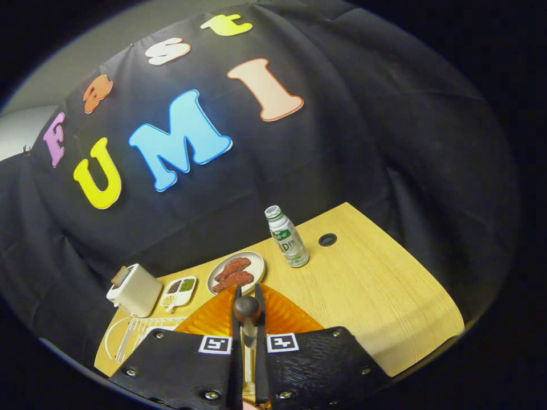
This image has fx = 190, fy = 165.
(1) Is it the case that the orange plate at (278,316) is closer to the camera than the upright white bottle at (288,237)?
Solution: Yes
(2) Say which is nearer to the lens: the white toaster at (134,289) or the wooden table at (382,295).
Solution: wooden table
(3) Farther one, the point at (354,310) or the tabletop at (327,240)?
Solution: tabletop at (327,240)
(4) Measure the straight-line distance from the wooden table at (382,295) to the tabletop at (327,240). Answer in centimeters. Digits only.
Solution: 25.5
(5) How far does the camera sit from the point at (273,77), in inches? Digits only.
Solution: 20.7
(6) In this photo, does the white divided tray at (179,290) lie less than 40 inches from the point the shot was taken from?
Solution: Yes
